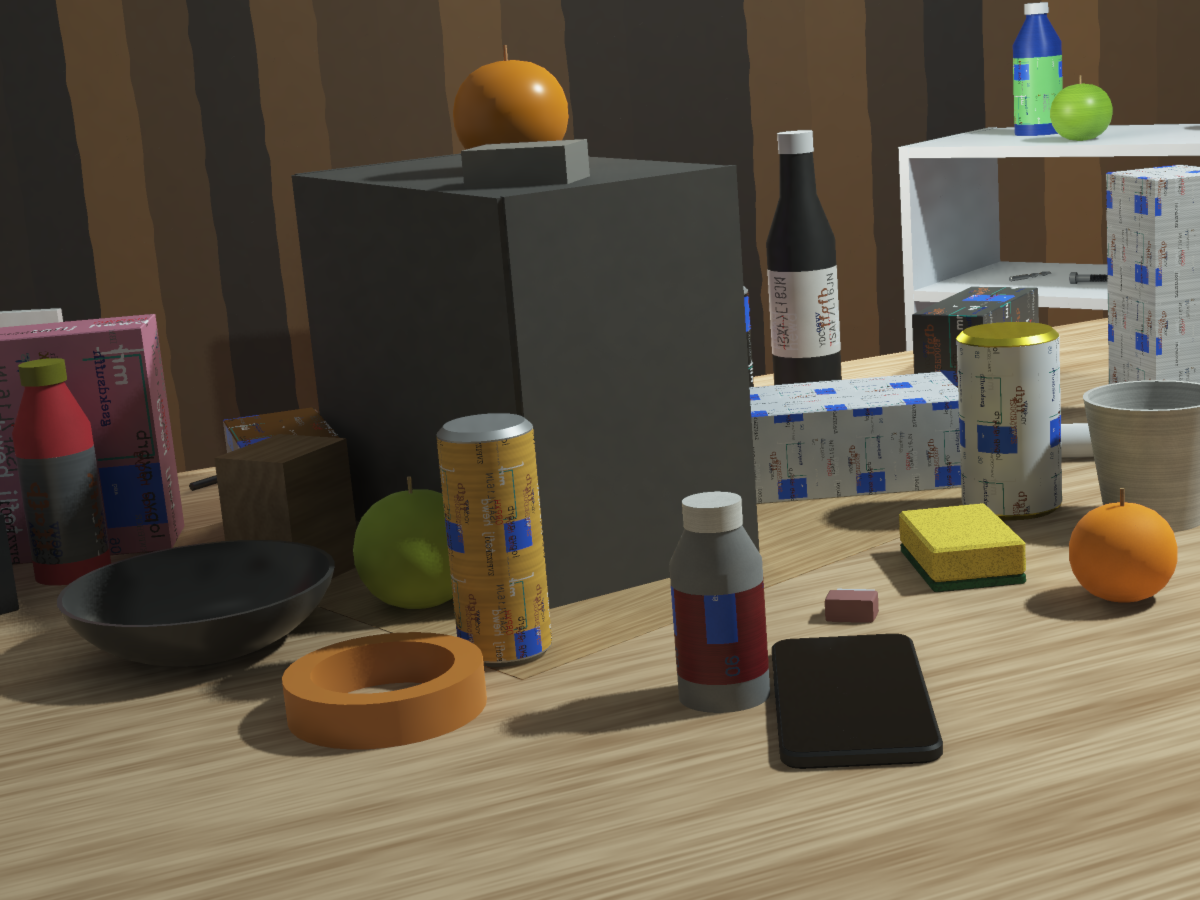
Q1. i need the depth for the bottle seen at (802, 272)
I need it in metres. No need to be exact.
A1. 1.6 m

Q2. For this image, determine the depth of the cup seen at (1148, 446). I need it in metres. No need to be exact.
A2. 1.1 m

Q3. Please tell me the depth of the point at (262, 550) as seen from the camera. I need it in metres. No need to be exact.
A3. 1.2 m

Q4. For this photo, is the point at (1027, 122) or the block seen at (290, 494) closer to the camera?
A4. the block seen at (290, 494)

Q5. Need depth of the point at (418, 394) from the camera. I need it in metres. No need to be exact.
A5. 1.2 m

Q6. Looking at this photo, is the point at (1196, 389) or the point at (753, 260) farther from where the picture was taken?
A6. the point at (753, 260)

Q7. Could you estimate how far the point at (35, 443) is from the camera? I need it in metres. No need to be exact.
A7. 1.2 m

